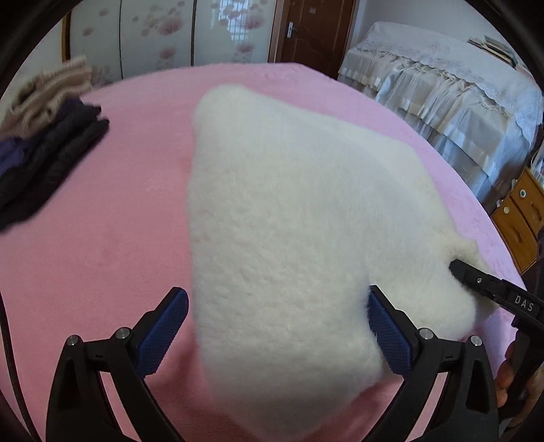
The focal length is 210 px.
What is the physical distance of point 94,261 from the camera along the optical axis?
14.8 cm

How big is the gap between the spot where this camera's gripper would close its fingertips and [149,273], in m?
0.102

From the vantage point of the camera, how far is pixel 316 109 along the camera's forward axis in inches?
21.01

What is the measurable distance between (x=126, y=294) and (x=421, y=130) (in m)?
1.302

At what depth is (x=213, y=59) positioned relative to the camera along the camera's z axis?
56.50 inches

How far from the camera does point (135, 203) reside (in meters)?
0.207

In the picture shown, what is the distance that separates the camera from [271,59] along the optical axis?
154.5cm

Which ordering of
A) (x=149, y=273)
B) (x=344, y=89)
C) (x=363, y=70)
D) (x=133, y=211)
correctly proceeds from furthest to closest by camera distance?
1. (x=363, y=70)
2. (x=344, y=89)
3. (x=133, y=211)
4. (x=149, y=273)

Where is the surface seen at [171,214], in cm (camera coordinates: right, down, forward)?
(-10.1, -1.7, 19.9)

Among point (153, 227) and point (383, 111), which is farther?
point (383, 111)

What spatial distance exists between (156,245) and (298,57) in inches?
114.98

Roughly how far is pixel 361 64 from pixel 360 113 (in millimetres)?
1221

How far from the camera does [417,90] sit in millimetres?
759

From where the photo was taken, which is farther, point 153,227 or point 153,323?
point 153,227

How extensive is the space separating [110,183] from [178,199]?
13.3cm

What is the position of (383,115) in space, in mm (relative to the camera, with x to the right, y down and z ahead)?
(407, -413, 589)

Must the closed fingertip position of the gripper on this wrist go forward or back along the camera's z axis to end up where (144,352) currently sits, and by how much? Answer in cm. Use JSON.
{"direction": "back", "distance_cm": 7.1}

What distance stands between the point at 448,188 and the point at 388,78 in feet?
3.525

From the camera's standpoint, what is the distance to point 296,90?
65.7 cm

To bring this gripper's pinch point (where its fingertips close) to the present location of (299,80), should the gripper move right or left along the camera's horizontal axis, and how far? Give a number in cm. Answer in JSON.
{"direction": "right", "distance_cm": 13.2}

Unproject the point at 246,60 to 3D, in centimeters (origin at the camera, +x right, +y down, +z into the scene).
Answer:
(-22.7, -163.8, 151.9)

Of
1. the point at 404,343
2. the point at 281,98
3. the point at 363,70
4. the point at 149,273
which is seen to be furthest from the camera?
the point at 363,70

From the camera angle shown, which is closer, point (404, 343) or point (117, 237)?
point (404, 343)

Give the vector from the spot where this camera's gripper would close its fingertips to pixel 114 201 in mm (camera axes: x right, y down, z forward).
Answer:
(-194, -71, 77)

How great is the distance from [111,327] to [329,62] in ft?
10.471

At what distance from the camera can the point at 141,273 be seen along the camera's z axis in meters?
0.149

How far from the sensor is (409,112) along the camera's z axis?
849 millimetres
